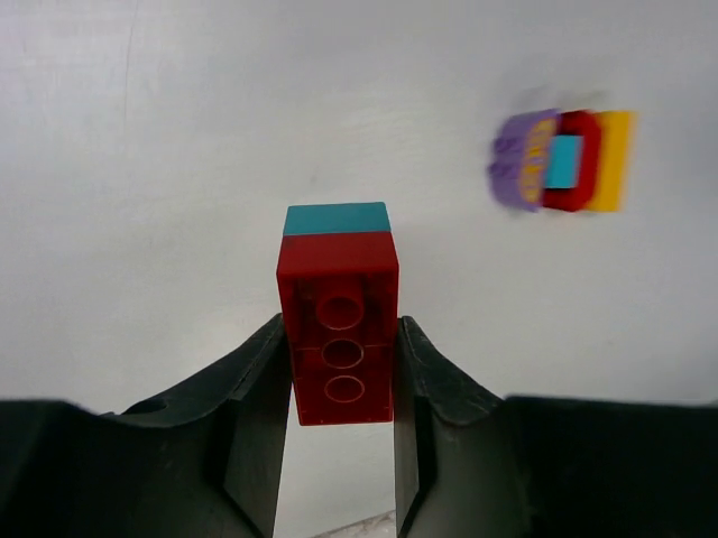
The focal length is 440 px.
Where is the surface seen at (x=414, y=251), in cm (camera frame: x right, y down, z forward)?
(4.0, -1.6, 29.1)

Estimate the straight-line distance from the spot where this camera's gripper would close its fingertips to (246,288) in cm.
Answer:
13.3

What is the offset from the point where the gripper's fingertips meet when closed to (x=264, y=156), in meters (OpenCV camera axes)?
(-0.046, -0.086, 0.102)

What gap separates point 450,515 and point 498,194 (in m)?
0.253

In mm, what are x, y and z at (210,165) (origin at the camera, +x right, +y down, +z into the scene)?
(-81, -62, 245)

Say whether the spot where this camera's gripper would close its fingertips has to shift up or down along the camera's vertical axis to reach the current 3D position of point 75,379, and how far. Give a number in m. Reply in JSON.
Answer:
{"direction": "down", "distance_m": 0.044}

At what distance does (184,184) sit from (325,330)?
162 mm

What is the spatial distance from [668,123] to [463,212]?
17.4 cm

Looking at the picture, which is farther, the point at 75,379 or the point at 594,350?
the point at 594,350

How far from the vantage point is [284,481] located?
0.310 meters

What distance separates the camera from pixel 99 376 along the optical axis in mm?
258

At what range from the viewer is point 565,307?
1.100ft

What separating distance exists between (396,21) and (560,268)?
0.205 meters

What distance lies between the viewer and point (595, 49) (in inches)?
11.36

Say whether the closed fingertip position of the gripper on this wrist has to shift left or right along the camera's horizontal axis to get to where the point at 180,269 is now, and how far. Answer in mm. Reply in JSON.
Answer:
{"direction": "left", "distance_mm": 96}

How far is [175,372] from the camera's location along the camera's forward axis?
27.0cm

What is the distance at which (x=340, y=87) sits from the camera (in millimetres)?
253

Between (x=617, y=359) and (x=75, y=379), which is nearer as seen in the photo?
(x=75, y=379)

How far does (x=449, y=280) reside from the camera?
0.994 ft

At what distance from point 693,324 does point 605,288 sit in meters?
0.109

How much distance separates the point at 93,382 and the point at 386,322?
21.8cm

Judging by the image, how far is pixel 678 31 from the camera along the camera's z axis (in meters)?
0.301

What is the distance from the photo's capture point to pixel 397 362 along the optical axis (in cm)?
11.4

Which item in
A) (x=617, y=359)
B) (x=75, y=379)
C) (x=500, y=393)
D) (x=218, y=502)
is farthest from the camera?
(x=617, y=359)

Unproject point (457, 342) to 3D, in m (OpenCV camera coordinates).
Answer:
(0.074, 0.048, 0.318)

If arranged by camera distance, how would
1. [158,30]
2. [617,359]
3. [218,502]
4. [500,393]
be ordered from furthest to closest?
[617,359]
[500,393]
[158,30]
[218,502]

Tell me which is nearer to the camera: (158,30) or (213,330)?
(158,30)
